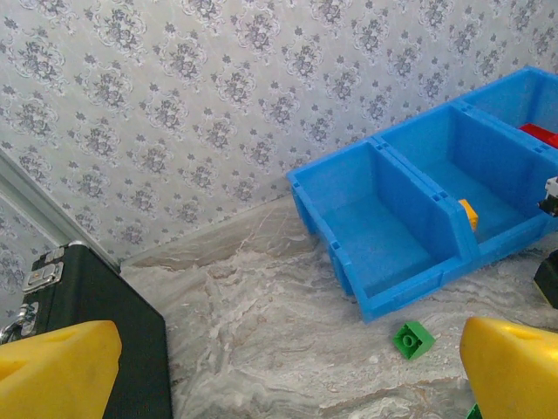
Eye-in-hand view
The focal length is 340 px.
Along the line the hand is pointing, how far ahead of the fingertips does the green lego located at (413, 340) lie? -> 9.1 inches
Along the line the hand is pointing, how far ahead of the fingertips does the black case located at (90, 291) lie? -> 8.7 inches
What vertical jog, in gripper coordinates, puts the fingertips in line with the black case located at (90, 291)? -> 6.5 inches down
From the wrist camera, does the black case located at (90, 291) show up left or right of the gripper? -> Left
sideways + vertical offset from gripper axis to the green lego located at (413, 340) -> 6.0 inches right, then 9.6 inches down
